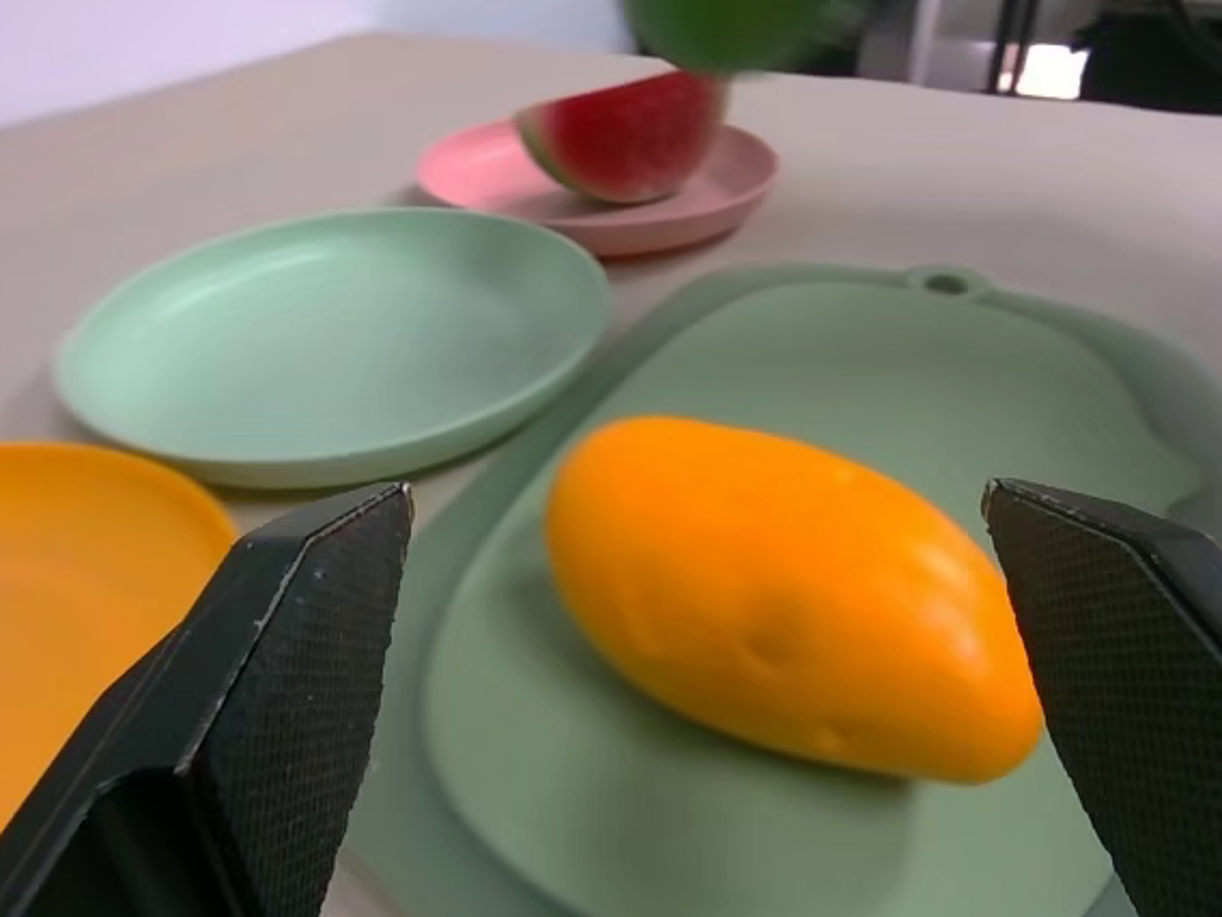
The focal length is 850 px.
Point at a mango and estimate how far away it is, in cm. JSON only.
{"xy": [794, 590], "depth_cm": 14.8}
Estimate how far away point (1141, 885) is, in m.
0.072
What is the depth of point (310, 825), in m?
0.070
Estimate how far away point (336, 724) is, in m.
0.076
